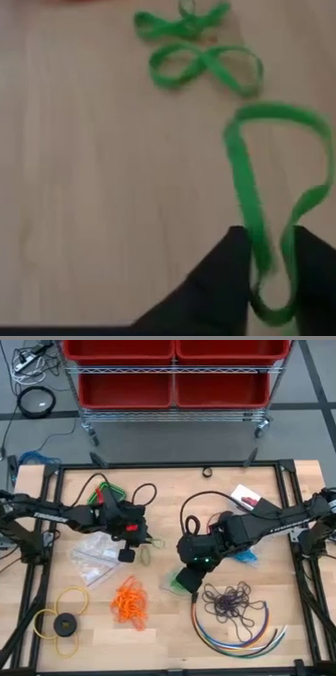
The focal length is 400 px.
Tell which is farther away: the spot at pixel (213, 16) or the spot at pixel (178, 303).

The spot at pixel (213, 16).

How much more depth does the spot at pixel (123, 26) have than the spot at pixel (126, 311) (cm)?

Approx. 7.7 centimetres.

At what distance from the camera does the spot at pixel (43, 292) appear (cm)?

Approx. 18.6 centimetres.

Please report the distance between the lens and the spot at pixel (176, 6). (Unit: cm)

Approx. 24.3 centimetres.

How far away does the spot at pixel (309, 39) sit from the point where this was shot (cm)?

Approx. 20.5 centimetres.

how far the spot at pixel (176, 6) from the spot at pixel (178, 303)
(Unit: cm)

Approx. 21.5 centimetres.

